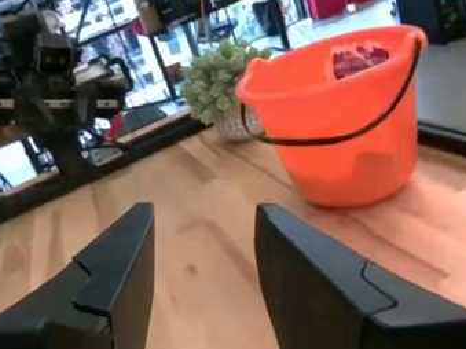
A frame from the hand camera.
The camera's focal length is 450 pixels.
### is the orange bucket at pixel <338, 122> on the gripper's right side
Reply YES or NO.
YES

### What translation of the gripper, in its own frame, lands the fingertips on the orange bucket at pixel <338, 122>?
11.8 centimeters to the right; 4.6 centimeters down; 24.0 centimeters forward

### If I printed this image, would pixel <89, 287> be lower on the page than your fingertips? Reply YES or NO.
YES

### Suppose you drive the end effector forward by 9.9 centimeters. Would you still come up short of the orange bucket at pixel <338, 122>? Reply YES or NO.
YES

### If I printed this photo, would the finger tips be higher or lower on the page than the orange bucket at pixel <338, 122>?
lower

